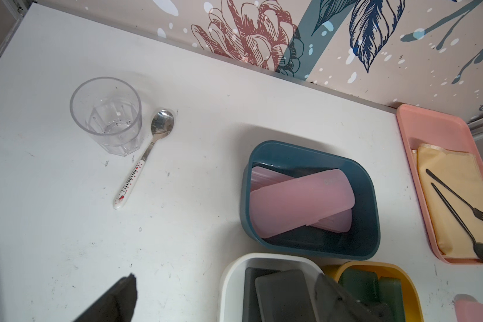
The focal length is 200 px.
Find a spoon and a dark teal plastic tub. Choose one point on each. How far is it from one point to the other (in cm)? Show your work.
Spoon: at (163, 119), depth ≈ 34.6 cm
Dark teal plastic tub: at (295, 161), depth ≈ 38.2 cm
Difference in the image plane ≈ 25.0 cm
Depth difference = 38.2 − 34.6 = 3.6 cm
Distance = √(difference in the image plane² + depth difference²) = √(25.0² + 3.6²) = 25.3 cm
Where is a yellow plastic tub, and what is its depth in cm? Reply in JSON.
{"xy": [385, 270], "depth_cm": 33.4}
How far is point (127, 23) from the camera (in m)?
0.432
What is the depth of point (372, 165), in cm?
47.1
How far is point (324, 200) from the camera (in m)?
0.360
